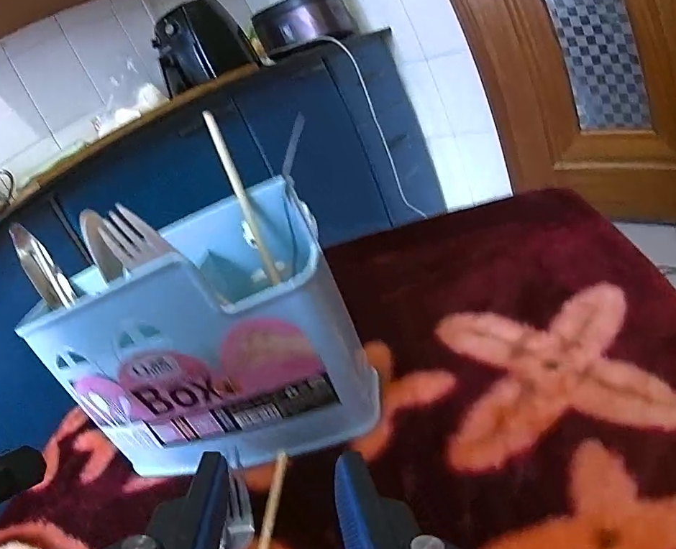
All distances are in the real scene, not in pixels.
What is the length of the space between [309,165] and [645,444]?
3.471 feet

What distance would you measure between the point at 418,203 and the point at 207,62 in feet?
2.795

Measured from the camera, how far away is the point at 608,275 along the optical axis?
0.285m

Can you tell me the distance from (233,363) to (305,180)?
0.945m

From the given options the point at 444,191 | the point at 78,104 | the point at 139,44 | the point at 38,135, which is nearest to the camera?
the point at 38,135

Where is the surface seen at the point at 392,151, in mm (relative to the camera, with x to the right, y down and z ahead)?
(185, -412, 1425)

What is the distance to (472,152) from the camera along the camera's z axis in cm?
153.7

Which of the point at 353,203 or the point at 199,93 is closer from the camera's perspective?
the point at 199,93

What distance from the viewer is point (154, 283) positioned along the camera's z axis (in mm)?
197

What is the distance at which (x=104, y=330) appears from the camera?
0.212m

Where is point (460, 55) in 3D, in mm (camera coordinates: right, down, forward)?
(430, -756, 1337)

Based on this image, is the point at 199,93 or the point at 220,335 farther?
the point at 199,93

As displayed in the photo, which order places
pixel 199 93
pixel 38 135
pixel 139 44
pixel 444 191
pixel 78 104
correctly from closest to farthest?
pixel 199 93
pixel 38 135
pixel 78 104
pixel 139 44
pixel 444 191

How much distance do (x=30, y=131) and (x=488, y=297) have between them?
1.265m

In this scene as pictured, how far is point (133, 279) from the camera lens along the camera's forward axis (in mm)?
196

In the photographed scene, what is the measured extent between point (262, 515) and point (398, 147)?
1388 mm

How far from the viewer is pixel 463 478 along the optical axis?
0.190m

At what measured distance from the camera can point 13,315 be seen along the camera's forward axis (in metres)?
0.583

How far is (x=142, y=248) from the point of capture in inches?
7.61

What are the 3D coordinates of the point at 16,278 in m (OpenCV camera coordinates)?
(-0.524, -0.016, 0.588)

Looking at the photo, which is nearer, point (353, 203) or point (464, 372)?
point (464, 372)

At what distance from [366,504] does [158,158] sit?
843mm

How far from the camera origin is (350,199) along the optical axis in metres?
1.264
